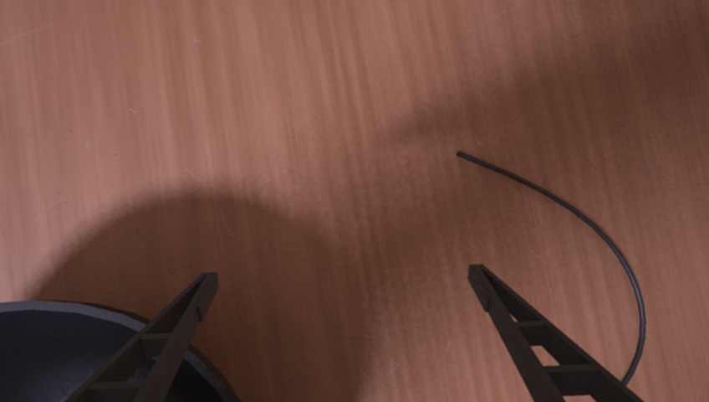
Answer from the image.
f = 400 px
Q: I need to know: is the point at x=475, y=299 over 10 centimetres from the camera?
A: yes
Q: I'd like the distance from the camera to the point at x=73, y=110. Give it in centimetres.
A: 20 centimetres
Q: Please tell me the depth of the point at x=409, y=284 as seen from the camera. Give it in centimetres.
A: 22 centimetres
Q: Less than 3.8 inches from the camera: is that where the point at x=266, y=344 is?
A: no
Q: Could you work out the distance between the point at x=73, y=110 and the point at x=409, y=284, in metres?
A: 0.20 metres
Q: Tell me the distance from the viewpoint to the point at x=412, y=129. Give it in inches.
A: 9 inches
